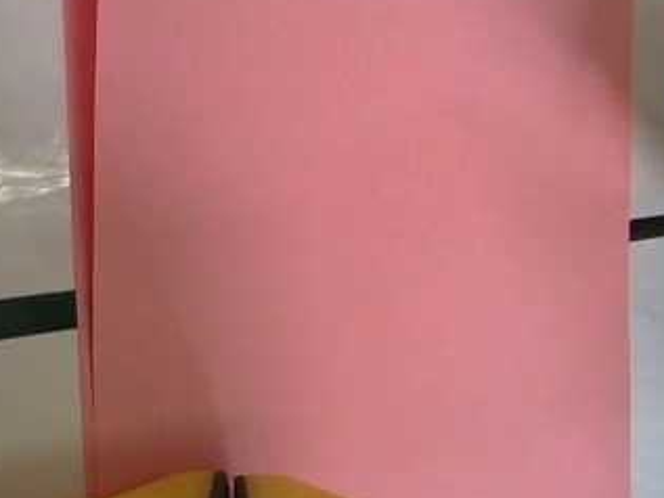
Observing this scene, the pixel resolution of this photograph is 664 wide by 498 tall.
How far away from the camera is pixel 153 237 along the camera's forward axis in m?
0.09

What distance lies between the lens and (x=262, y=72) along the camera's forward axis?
0.09 meters

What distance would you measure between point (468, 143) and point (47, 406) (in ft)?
0.23

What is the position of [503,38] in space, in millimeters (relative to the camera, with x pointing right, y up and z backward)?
(24, 30, -122)

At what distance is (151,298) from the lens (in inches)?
3.45

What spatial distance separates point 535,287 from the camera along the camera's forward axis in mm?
133

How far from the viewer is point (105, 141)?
82 millimetres

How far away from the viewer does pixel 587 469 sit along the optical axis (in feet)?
0.49

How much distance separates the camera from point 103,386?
8.5 cm

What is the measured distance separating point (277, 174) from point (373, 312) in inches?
0.96

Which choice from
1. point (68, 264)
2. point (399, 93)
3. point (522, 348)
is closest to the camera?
point (68, 264)

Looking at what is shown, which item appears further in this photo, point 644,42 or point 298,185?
point 644,42

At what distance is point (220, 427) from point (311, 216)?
0.03 meters

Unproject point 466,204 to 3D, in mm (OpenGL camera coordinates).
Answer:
(19, 6, -120)

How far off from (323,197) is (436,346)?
0.099ft

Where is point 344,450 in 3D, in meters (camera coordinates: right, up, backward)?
(0.001, -0.026, -0.109)

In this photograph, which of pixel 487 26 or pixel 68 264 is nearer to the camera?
pixel 68 264

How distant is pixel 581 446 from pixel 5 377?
102mm

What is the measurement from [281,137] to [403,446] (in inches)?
1.86

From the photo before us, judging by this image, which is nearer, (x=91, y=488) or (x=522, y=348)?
(x=91, y=488)

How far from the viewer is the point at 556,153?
5.27 inches

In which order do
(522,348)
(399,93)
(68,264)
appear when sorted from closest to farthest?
(68,264)
(399,93)
(522,348)

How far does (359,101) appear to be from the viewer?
10.5 cm
